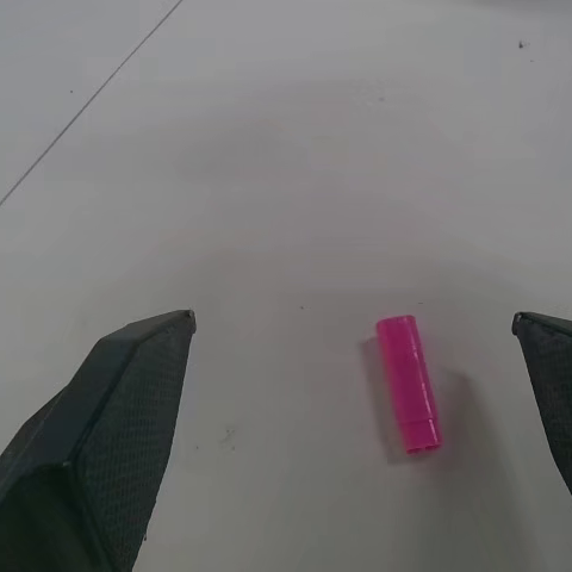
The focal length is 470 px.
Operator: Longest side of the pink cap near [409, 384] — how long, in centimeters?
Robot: 3.2 centimeters
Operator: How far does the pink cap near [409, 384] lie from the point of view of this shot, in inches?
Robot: 4.3 inches
